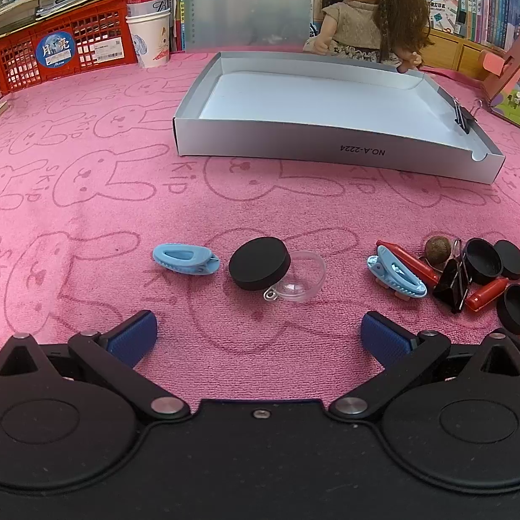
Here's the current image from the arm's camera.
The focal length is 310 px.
### check: width of the black cap at <261, 263> < 8 centimetres? (yes/no)
Yes.

### So how far is the red crate at <98, 22> from the light blue clip at <177, 257>?
54 centimetres.

### For a 3 centimetres opening, is the light blue clip at <177, 257> narrow enough? (yes/no)
Yes.

### The paper cup at <149, 30> is how far from the black cap at <261, 263>?
46 centimetres.

